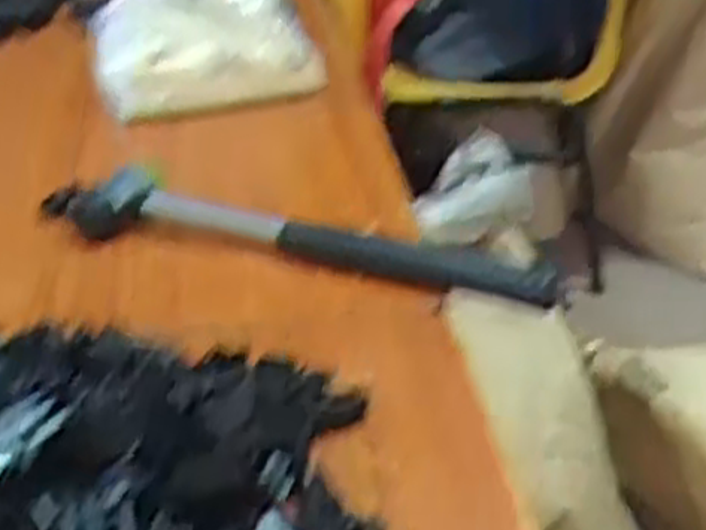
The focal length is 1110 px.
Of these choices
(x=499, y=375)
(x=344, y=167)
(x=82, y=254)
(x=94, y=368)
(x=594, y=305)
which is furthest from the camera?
(x=594, y=305)

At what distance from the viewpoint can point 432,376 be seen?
1.427ft

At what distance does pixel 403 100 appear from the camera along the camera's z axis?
5.056 feet

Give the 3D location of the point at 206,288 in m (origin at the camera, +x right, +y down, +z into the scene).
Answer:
(-0.067, 0.011, 0.508)

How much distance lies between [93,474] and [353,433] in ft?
0.327

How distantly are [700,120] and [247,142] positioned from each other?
1.320 m

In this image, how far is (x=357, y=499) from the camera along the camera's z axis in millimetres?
373

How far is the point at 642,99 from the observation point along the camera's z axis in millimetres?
1688

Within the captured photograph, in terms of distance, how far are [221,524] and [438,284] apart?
0.182m

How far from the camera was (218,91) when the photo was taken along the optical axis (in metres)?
0.702

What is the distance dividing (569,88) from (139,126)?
100.1 centimetres

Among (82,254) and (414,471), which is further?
(82,254)

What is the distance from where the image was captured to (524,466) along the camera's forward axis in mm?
832

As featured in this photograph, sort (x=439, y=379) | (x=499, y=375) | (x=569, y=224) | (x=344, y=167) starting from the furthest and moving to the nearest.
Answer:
1. (x=569, y=224)
2. (x=499, y=375)
3. (x=344, y=167)
4. (x=439, y=379)

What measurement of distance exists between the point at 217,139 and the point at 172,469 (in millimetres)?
325

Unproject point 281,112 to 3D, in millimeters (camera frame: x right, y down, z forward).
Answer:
(-43, -92, 671)

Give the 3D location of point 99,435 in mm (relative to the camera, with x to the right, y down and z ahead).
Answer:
(-82, 55, 357)

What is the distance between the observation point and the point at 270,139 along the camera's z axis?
66.3 cm

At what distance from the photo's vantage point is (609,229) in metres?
1.811

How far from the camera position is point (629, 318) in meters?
1.735

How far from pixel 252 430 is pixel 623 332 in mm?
1428

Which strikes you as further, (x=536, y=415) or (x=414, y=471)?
(x=536, y=415)

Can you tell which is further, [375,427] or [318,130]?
[318,130]
